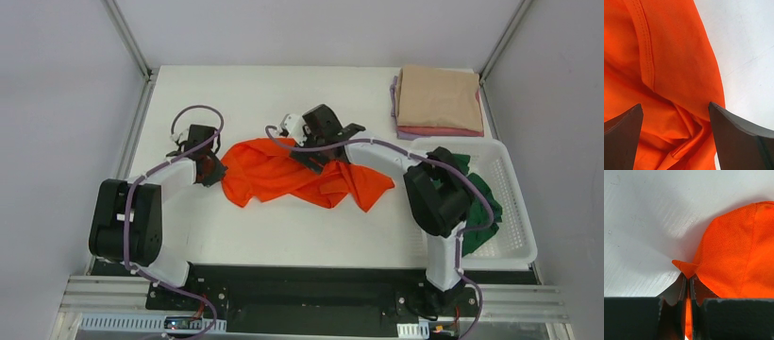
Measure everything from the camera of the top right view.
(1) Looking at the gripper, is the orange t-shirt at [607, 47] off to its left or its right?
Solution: left
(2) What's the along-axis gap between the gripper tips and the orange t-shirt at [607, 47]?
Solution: approximately 55 millimeters
